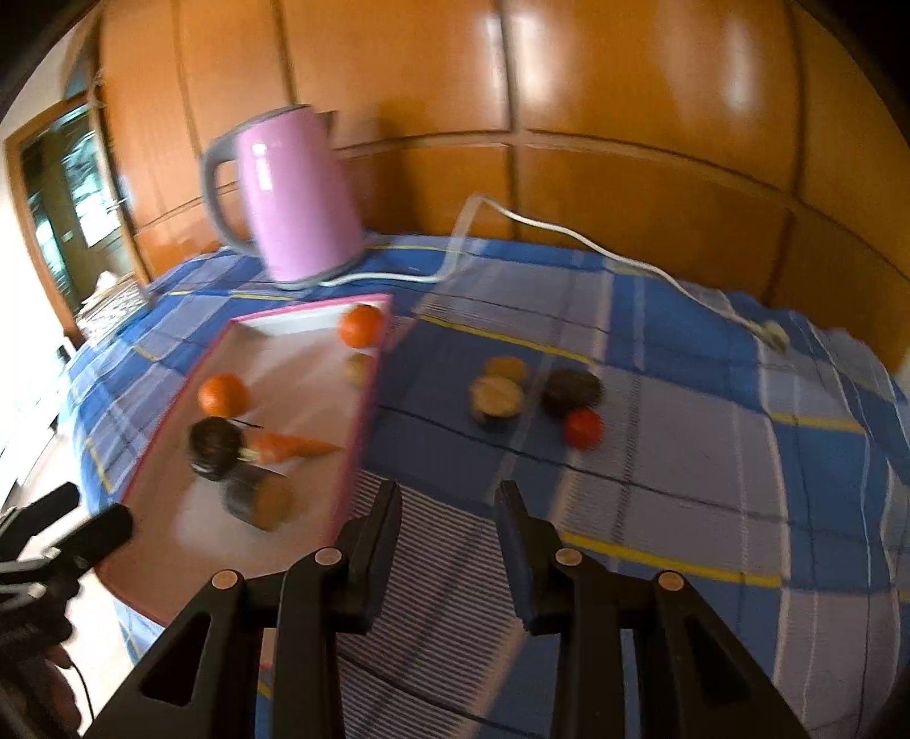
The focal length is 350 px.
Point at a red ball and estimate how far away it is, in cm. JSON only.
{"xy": [583, 430], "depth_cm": 20.5}
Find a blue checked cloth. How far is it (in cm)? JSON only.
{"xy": [718, 465], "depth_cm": 18.7}
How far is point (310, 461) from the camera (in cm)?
21.5
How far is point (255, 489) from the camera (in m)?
0.163
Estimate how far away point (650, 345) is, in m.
0.278
